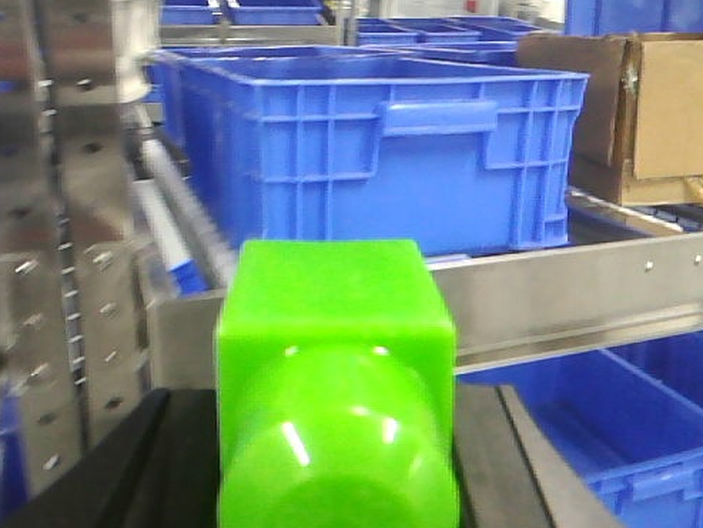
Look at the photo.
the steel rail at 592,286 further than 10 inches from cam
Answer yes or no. Yes
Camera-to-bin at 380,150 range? Roughly 22.6 inches
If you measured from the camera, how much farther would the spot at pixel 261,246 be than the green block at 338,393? Roughly 1.3 inches
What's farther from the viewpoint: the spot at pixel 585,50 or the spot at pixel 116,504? The spot at pixel 585,50
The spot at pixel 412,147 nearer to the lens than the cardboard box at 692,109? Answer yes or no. Yes
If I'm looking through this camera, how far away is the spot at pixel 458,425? Roughly 3.9 inches
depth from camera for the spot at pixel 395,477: Roughly 3.2 inches
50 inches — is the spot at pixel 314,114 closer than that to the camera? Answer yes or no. Yes
